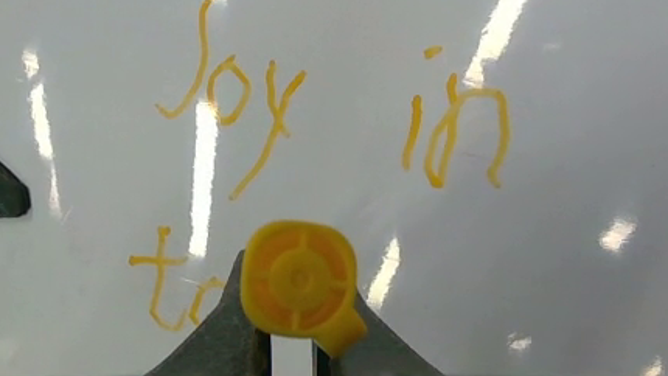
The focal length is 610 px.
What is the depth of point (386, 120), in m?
0.203
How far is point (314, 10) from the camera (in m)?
0.205
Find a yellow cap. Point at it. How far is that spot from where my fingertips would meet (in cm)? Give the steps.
Where the fingertips would meet: pixel (295, 269), depth ≈ 14.9 cm
Yellow cap: pixel (299, 278), depth ≈ 8.1 cm
Ahead = object depth − fingertip depth = 8.1 − 14.9 = -6.8 cm
Right of the fingertips ≈ 0.1 cm
Down from the fingertips ≈ -0.7 cm
Straight-line distance = √(ahead² + right² + down²) = √((-6.8)² + 0.1² + (-0.7)²) = 6.8 cm
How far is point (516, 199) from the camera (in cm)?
19.3
